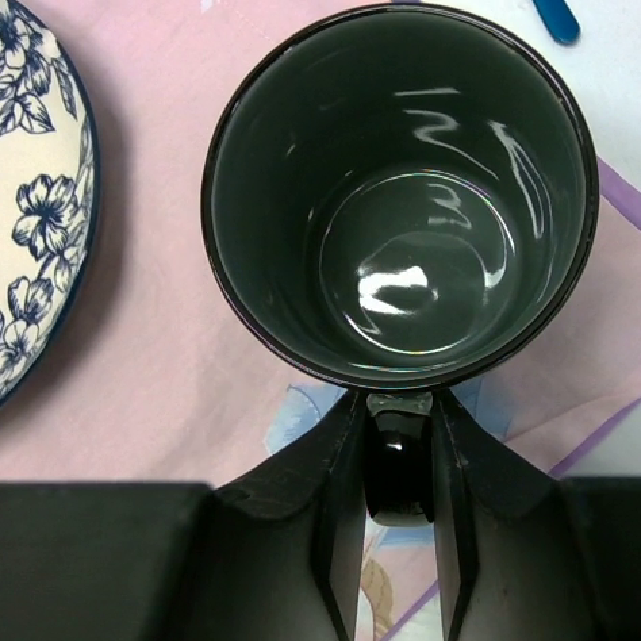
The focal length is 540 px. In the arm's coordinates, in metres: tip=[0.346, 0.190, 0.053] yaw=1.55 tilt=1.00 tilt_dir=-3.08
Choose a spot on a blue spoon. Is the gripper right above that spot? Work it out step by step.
Blue spoon: pixel (563, 20)
Where the gripper would land: (398, 397)
Gap right in the picture ≈ 0.058 m
Gap up in the picture ≈ 0.145 m
Picture right, in the arm's axes = (cos(yaw), sin(yaw)) = (cos(1.55), sin(1.55)) = (0.021, 1.000)
Picture up, in the arm's axes = (-sin(yaw), cos(yaw)) = (-1.000, 0.021)
Move = gap right × picture right + gap up × picture up = 0.058 × (0.021, 1.000) + 0.145 × (-1.000, 0.021) = (-0.144, 0.061) m
Goal = tip + move = (0.346, 0.190) + (-0.144, 0.061) = (0.202, 0.251) m
Length of the move = √((-0.144)² + 0.061²) = 0.156 m
Lined up (within 0.02 m)? 0.156 ≥ 0.02, so no
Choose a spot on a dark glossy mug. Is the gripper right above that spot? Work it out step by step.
Dark glossy mug: pixel (400, 188)
Where the gripper would land: (398, 397)
Gap right in the picture ≈ 0.001 m
Gap up in the picture ≈ 0.061 m
Picture right, in the arm's axes = (cos(yaw), sin(yaw)) = (cos(1.55), sin(1.55)) = (0.021, 1.000)
Picture up, in the arm's axes = (-sin(yaw), cos(yaw)) = (-1.000, 0.021)
Move = gap right × picture right + gap up × picture up = 0.001 × (0.021, 1.000) + 0.061 × (-1.000, 0.021) = (-0.061, 0.002) m
Goal = tip + move = (0.346, 0.190) + (-0.061, 0.002) = (0.285, 0.192) m
Length of the move = √((-0.061)² + 0.002²) = 0.061 m
Lined up (within 0.02 m)? 0.061 ≥ 0.02, so no
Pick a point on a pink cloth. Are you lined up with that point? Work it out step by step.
Pink cloth: pixel (152, 386)
Where the gripper would land: (398, 397)
Gap right in the picture ≈ -0.104 m
Gap up in the picture ≈ 0.004 m
Picture right, in the arm's axes = (cos(yaw), sin(yaw)) = (cos(1.55), sin(1.55)) = (0.021, 1.000)
Picture up, in the arm's axes = (-sin(yaw), cos(yaw)) = (-1.000, 0.021)
Move = gap right × picture right + gap up × picture up = -0.104 × (0.021, 1.000) + 0.004 × (-1.000, 0.021) = (-0.006, -0.104) m
Goal = tip + move = (0.346, 0.190) + (-0.006, -0.104) = (0.340, 0.086) m
Length of the move = √((-0.006)² + (-0.104)²) = 0.104 m
Lined up (within 0.02 m)? 0.104 ≥ 0.02, so no
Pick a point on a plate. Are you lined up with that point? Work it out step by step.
Plate: pixel (34, 161)
Where the gripper would land: (398, 397)
Gap right in the picture ≈ -0.162 m
Gap up in the picture ≈ 0.099 m
Picture right, in the arm's axes = (cos(yaw), sin(yaw)) = (cos(1.55), sin(1.55)) = (0.021, 1.000)
Picture up, in the arm's axes = (-sin(yaw), cos(yaw)) = (-1.000, 0.021)
Move = gap right × picture right + gap up × picture up = -0.162 × (0.021, 1.000) + 0.099 × (-1.000, 0.021) = (-0.102, -0.160) m
Goal = tip + move = (0.346, 0.190) + (-0.102, -0.160) = (0.244, 0.030) m
Length of the move = √((-0.102)² + (-0.160)²) = 0.190 m
Lined up (within 0.02 m)? 0.190 ≥ 0.02, so no
